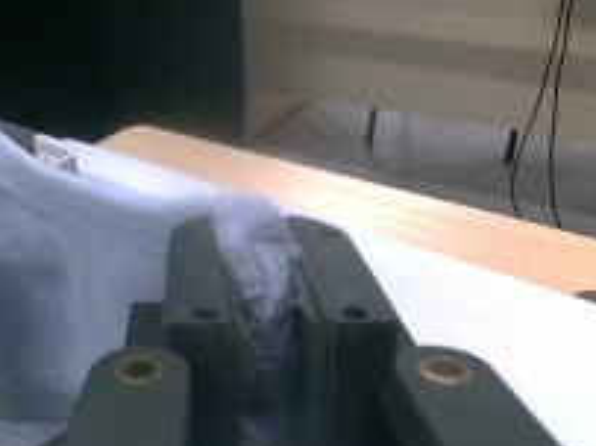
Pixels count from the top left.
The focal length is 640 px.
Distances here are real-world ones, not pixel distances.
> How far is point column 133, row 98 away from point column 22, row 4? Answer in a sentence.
The 3D distance between point column 133, row 98 and point column 22, row 4 comes to 0.35 meters.
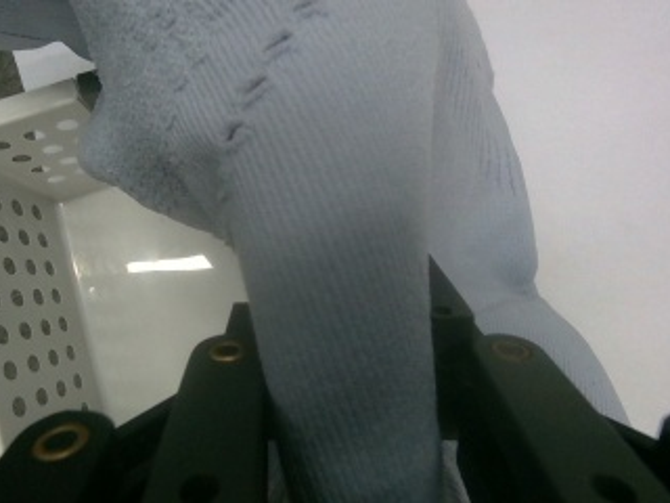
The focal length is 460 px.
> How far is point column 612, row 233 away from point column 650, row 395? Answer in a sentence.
The 3D distance between point column 612, row 233 and point column 650, row 395 comes to 0.10 meters.
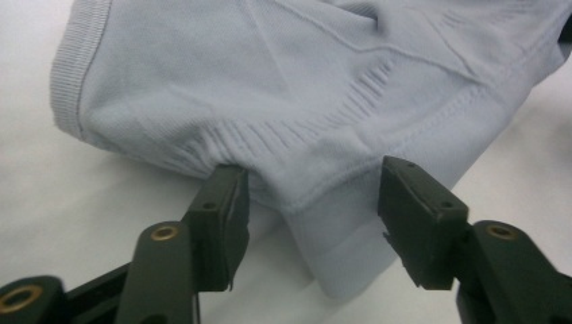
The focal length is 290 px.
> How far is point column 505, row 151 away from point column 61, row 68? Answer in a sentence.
The 3D distance between point column 505, row 151 and point column 61, row 68 comes to 0.29 meters.
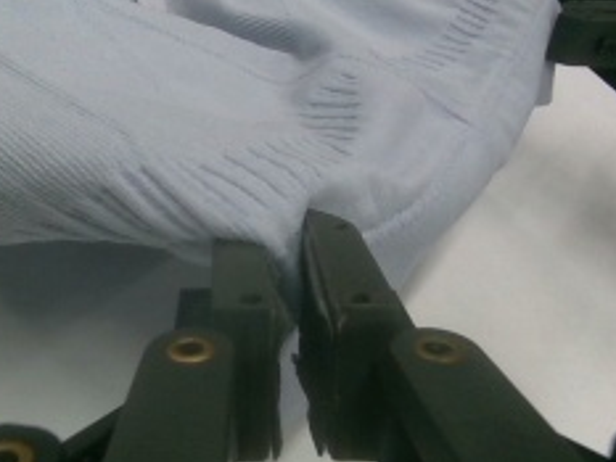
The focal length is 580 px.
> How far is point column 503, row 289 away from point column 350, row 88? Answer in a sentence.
The 3D distance between point column 503, row 289 and point column 350, row 88 comes to 0.17 meters.
